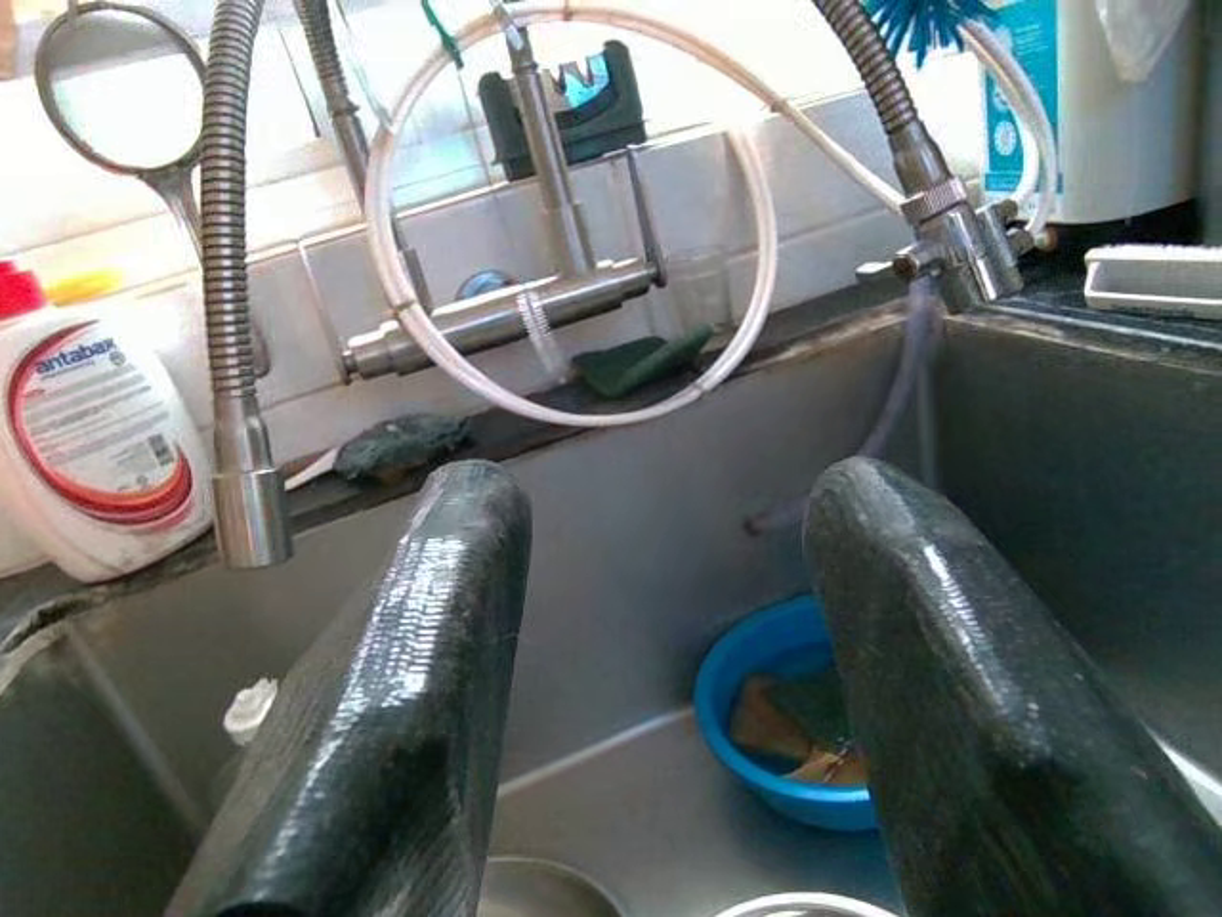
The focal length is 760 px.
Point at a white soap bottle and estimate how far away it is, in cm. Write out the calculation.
Pixel: (104, 459)
Endpoints: (105, 321), (105, 577)
Size in pixels = 577 − 321 = 256 px
Real size ≈ 13.1 cm
Distance = focal length × real size ÷ size in pixels = 760 × 13.1 ÷ 256 = 38.9 cm
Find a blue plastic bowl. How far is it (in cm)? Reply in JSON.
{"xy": [783, 639], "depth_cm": 49.8}
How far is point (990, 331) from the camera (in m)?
0.421
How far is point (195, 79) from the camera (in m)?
0.399
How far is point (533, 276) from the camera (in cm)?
45.7
